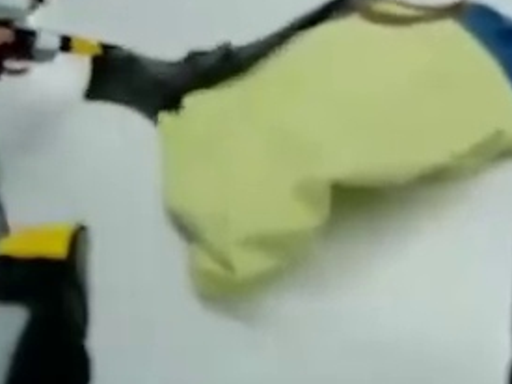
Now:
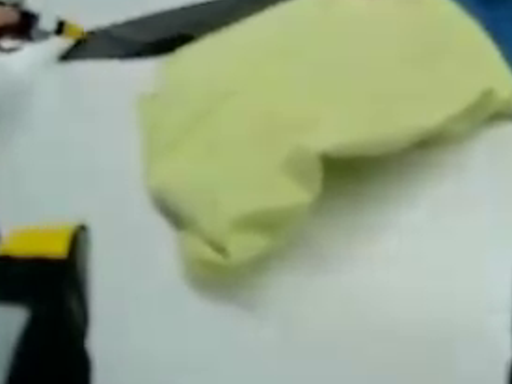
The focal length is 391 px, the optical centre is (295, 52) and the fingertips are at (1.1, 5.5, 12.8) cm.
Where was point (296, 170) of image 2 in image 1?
[306, 195]
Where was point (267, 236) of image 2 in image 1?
[273, 256]
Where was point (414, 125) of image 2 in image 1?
[425, 159]
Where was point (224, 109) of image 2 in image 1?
[242, 132]
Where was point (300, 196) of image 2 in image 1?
[308, 220]
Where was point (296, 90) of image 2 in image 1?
[314, 117]
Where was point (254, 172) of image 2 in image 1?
[265, 194]
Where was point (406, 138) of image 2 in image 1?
[416, 171]
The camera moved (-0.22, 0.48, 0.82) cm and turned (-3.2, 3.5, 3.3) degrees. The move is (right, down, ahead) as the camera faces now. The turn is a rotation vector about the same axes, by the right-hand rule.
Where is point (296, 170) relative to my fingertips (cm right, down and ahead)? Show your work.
In image 1: (306, 195)
Lens distortion: small
With the camera's turn undone = (306, 195) rotated by (3.2, -3.5, -3.3) degrees = (290, 170)
Shift in x = 290 - 296 = -6 px, too small to triangulate
Estimated depth ≈ 20.1 cm
Right of the camera = (x - centre x) * depth / focal length = (296 - 295) * 20.1 / 391 = 0.1 cm
Down from the camera = (y - centre y) * depth / focal length = (170 - 52) * 20.1 / 391 = 6.1 cm
Offset = (right, down, depth) - fingertips = (0.1, 6.1, 20.1) - (1.1, 5.5, 12.8) = (-1.0, 0.6, 7.3) cm
Between the fingers? no
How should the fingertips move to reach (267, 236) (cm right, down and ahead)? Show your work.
In image 1: (273, 256)
Lens distortion: too large to triangulate
Estimated depth ≈ 18.3 cm
Right of the camera ≈ -1.5 cm
Down from the camera ≈ 9.3 cm
Offset = (right, down, depth) - fingertips = (-1.5, 9.3, 18.3) - (1.1, 5.5, 12.8) = (-2.6, 3.8, 5.5) cm
Between the fingers? no
